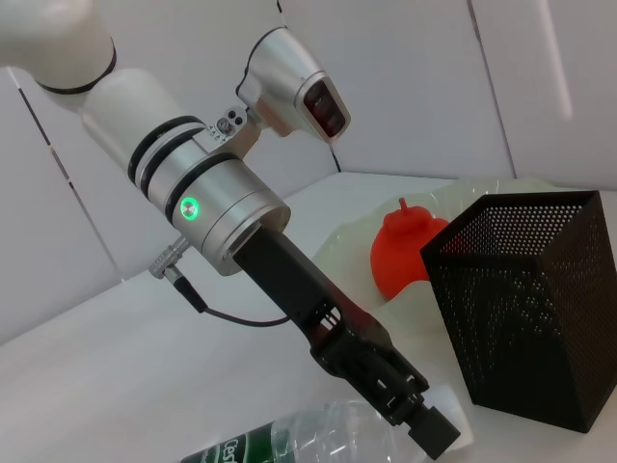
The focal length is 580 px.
Check whether the spot at column 550, row 299 lies at a greater depth than the spot at column 600, row 32. Answer yes or no. -> no
Tell me the distance from the viewpoint to the spot at column 343, row 61. -> approx. 0.862 m
distance camera the spot at column 270, row 153 -> approx. 0.972 m
